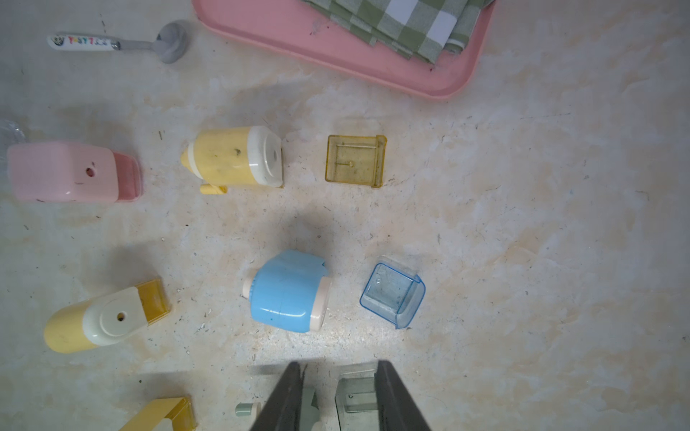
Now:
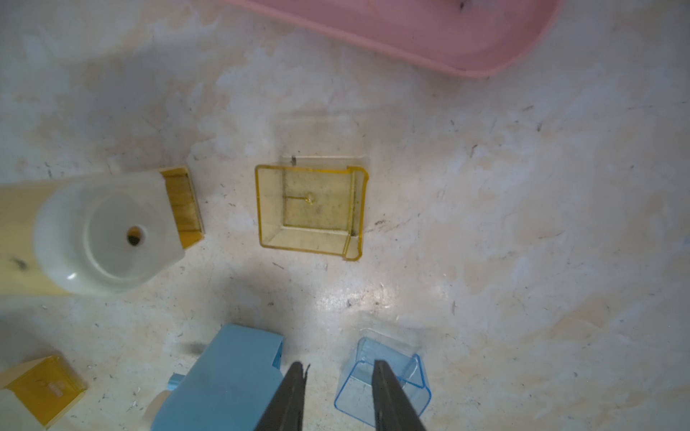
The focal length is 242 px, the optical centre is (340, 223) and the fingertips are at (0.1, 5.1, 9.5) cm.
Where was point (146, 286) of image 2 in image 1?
[237, 223]
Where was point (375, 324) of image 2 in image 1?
[387, 252]
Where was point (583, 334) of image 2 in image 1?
[525, 259]
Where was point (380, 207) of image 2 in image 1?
[391, 170]
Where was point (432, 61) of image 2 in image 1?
[418, 91]
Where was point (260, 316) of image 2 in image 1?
[310, 246]
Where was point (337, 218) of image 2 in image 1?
[366, 176]
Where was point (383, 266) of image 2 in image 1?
[393, 209]
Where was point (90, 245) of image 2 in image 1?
[265, 150]
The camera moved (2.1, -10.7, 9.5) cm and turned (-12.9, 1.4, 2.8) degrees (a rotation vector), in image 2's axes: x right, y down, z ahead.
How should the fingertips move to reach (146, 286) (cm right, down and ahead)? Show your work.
In image 1: (237, 223)
Lens distortion: small
Without the rotation = (237, 223) rotated by (12.9, -1.4, -2.8) degrees = (226, 173)
Shift in y = 173 − 286 = -113 px
Pixels from centre = 173 − 223 = -50 px
Depth = (focal length × move down − pixels from centre × move ahead) / shift = (242 × (-10.7) − (-50) × 9.5) / (-113) = (-2589.4 − (-475)) / (-113) = -2114.4 / (-113) = 18.7 cm
Right of the camera ≈ -15.0 cm
Down from the camera ≈ 4.6 cm
From the fingertips = (right, down, depth) − fingertips = (-15.0, 4.6, 18.7) − (0.1, 5.1, 9.5) = (-15.1, -0.5, 9.2) cm
Between the fingers? no
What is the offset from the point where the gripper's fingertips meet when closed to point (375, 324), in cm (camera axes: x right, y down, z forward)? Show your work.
In image 1: (387, 252)
Lens distortion: small
Without the rotation = (387, 252) rotated by (12.9, -1.4, -2.8) degrees = (381, 195)
Shift in y = 195 − 324 = -129 px
Pixels from centre = 195 − 223 = -28 px
Depth = (focal length × move down − pixels from centre × move ahead) / shift = (242 × (-10.7) − (-28) × 9.5) / (-129) = (-2589.4 − (-266)) / (-129) = -2323.4 / (-129) = 18.0 cm
Right of the camera ≈ 2.5 cm
Down from the camera ≈ 7.0 cm
From the fingertips = (right, down, depth) − fingertips = (2.5, 7.0, 18.0) − (0.1, 5.1, 9.5) = (2.4, 1.9, 8.5) cm
Between the fingers? no
